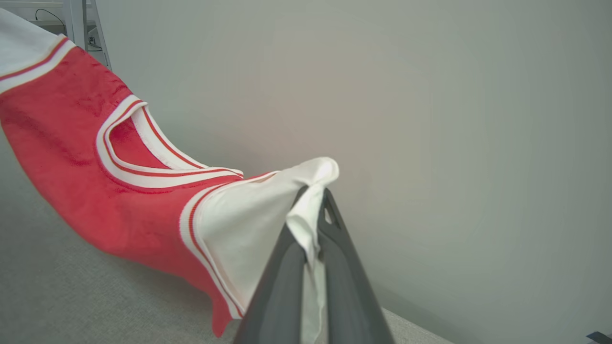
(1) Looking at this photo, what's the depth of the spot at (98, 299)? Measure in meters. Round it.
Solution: 0.24 m
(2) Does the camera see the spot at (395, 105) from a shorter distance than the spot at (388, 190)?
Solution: Yes
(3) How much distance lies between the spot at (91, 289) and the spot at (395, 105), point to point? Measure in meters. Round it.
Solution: 0.42 m
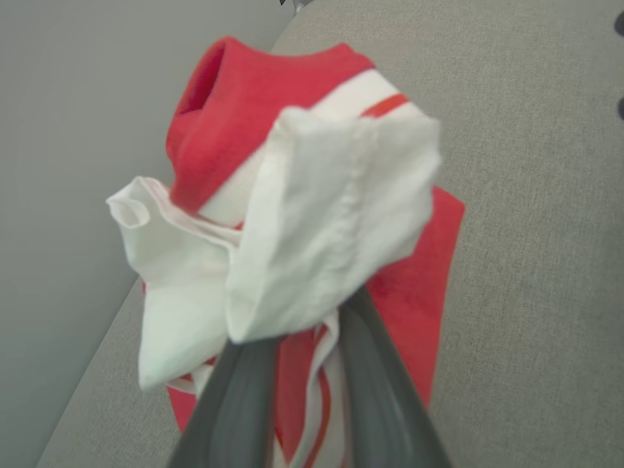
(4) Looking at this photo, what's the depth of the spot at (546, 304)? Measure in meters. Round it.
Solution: 0.24 m
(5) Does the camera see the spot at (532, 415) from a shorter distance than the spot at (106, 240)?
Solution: Yes
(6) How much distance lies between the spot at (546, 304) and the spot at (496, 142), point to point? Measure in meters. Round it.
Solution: 0.15 m
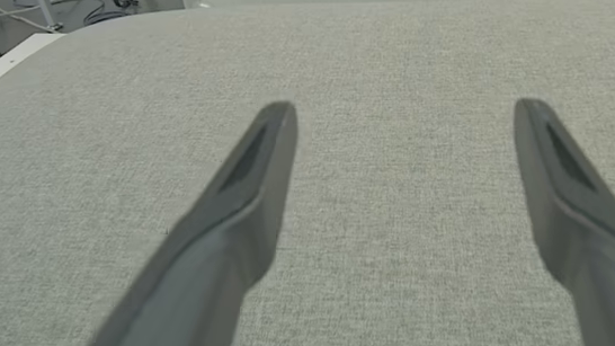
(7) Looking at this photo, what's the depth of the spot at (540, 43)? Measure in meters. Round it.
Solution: 0.37 m
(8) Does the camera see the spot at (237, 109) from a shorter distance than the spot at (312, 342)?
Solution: No
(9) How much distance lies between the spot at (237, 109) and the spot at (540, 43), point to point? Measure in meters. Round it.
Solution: 0.22 m
